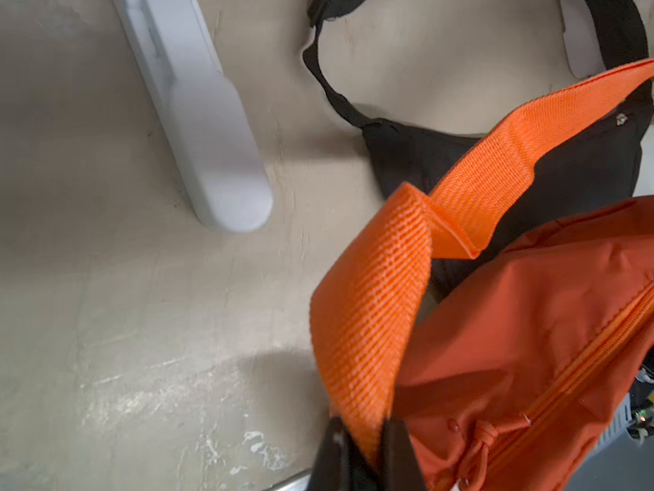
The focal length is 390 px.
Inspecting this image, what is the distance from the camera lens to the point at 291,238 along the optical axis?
25.3 centimetres

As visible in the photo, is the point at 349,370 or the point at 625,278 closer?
the point at 349,370

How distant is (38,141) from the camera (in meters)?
0.199

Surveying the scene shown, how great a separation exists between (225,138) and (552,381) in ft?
0.702

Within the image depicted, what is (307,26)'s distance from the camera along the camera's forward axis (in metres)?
0.247

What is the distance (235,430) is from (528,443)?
168mm

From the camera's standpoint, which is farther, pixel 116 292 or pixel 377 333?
pixel 116 292

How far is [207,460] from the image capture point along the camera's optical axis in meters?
0.242

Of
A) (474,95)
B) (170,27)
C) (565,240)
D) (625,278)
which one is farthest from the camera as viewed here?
(474,95)

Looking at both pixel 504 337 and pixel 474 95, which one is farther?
pixel 474 95

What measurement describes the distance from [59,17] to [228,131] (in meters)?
0.096

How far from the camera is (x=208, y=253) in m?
0.233

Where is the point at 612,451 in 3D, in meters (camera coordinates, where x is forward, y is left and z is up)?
(0.424, -0.324, -0.218)

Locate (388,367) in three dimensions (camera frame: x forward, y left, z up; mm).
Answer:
(85, -14, -24)

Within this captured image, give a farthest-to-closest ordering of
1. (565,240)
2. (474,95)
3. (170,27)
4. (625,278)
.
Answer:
(474,95) > (565,240) > (625,278) > (170,27)

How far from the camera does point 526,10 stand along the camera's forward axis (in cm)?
33.3

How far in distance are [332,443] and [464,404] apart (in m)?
0.159

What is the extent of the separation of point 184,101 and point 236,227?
2.29 inches

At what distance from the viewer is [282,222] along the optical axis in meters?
0.250

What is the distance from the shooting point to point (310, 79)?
25.1 cm

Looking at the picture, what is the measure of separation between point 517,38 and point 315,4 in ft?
0.669

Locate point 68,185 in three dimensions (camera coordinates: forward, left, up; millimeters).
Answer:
(204, 124, 28)

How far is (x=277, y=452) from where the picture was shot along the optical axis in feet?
0.851
